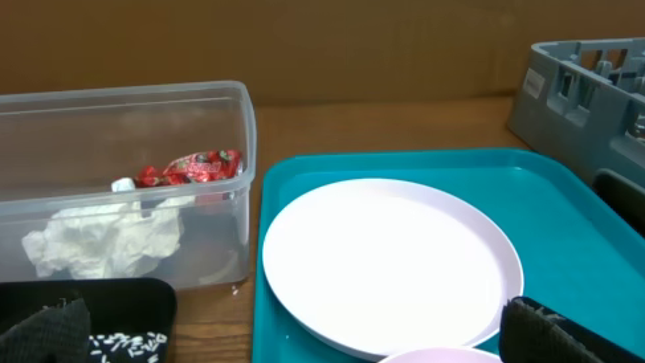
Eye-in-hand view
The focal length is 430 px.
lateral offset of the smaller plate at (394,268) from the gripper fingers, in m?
Estimate: 0.075m to the right.
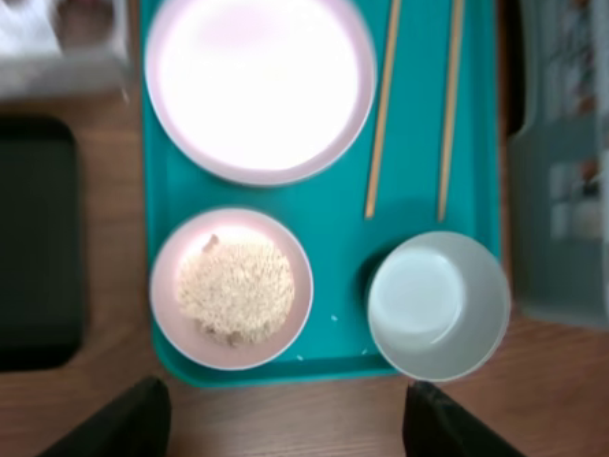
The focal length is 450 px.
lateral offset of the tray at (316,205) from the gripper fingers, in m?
Estimate: 0.024m to the right.
